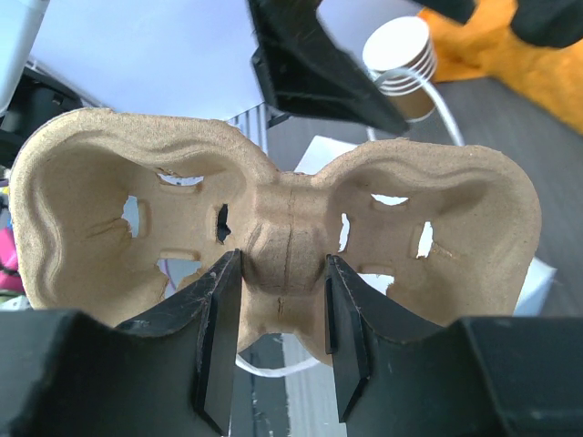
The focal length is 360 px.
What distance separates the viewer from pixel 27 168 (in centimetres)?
13.1

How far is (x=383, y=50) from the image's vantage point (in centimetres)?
49.0

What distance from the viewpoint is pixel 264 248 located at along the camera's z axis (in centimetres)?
14.2

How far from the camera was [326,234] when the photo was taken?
145 millimetres

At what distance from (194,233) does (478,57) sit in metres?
0.542

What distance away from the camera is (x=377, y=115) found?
202 mm

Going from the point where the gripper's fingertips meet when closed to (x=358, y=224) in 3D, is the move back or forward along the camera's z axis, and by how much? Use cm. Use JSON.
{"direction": "forward", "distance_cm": 3.0}

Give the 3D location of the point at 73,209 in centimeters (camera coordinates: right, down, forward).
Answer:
(-9.2, -0.3, 14.8)

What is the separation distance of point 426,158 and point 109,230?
0.472 ft

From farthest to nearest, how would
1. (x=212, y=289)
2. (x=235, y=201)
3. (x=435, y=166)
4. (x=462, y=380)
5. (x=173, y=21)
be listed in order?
(x=173, y=21) → (x=235, y=201) → (x=435, y=166) → (x=212, y=289) → (x=462, y=380)

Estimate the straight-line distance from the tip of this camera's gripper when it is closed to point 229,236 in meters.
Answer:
0.036

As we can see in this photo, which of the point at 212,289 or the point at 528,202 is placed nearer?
the point at 212,289

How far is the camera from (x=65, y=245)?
14.3 centimetres

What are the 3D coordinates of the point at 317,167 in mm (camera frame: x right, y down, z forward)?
(22, -46, 320)

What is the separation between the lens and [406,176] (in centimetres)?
14.5

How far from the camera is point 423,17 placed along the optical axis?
0.589 meters

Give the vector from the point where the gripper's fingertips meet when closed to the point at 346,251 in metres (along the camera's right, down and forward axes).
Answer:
(0.030, -0.001, 0.033)

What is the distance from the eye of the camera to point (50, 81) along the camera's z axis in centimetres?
38.4

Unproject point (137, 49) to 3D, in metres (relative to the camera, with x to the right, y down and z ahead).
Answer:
(-0.285, -0.308, 0.646)

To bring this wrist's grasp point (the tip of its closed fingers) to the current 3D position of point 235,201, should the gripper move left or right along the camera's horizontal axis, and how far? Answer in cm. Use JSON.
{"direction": "left", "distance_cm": 2.4}

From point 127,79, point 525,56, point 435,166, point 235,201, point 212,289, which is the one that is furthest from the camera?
point 127,79

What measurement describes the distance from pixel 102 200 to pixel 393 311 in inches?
5.42

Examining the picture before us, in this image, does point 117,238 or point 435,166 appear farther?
point 117,238

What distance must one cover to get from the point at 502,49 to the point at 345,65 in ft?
1.393

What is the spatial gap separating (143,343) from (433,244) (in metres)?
0.169

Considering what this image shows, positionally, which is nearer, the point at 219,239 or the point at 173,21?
the point at 219,239

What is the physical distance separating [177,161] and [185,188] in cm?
3.7
